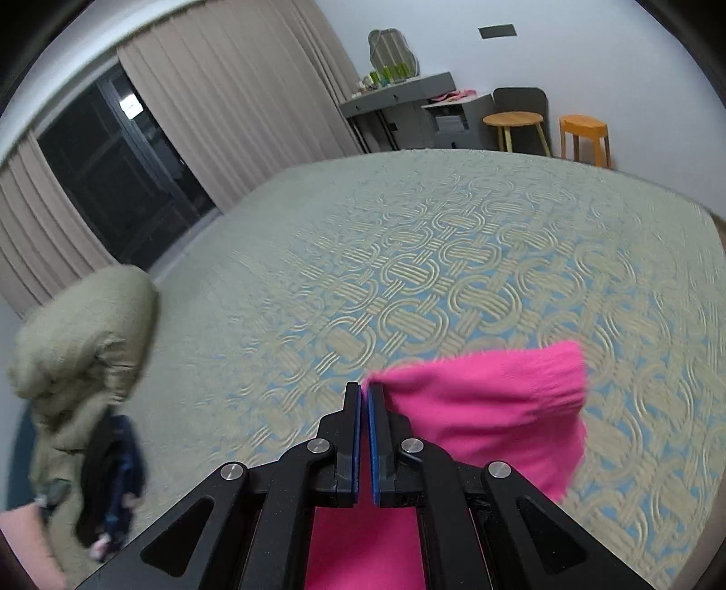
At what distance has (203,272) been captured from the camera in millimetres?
809

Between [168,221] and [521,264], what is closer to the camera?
[521,264]

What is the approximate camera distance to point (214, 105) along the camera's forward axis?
1431 mm

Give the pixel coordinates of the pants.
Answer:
(490, 403)

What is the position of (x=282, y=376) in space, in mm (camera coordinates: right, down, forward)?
(-116, 87, 381)

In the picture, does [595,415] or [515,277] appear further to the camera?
[515,277]

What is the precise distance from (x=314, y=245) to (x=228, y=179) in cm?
173.2

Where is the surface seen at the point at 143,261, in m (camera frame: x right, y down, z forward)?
(-1.641, -0.399, 1.576)

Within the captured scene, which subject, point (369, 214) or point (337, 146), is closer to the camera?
point (369, 214)

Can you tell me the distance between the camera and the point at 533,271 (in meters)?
0.310

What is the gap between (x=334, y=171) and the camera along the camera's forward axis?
35.07 inches

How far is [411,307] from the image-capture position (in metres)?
0.359

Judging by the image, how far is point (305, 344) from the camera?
402mm

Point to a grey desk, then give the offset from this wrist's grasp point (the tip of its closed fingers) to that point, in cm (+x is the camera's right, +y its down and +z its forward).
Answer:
(408, 104), offset (33.6, -166.3, 157.1)

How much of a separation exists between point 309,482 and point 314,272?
1.537ft

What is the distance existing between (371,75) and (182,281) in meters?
2.268

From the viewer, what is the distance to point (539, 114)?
1175 millimetres

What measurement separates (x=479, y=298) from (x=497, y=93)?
192.2 cm

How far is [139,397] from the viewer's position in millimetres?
535
